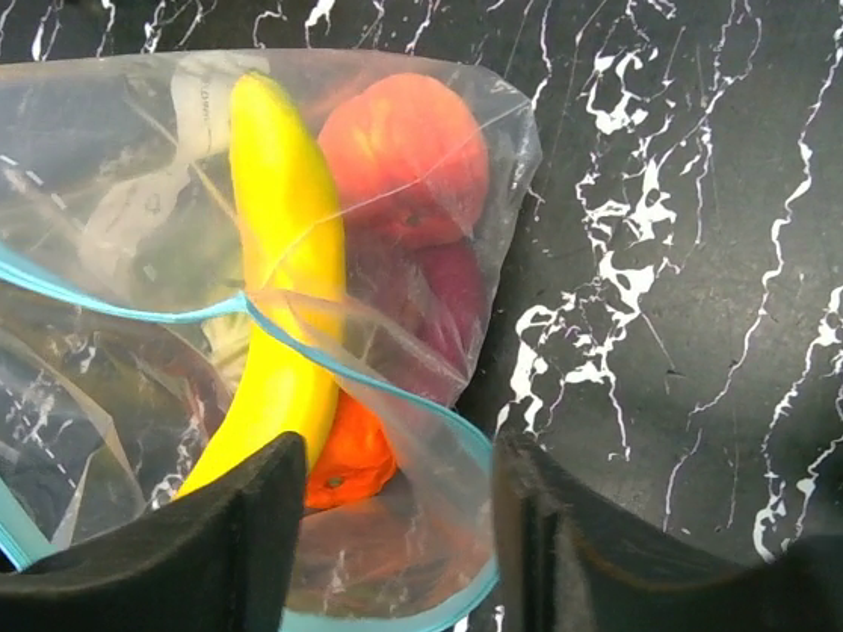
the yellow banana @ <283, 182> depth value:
204 mm
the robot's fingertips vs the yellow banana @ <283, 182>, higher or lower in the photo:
Lower
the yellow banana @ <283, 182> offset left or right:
Left 37 mm
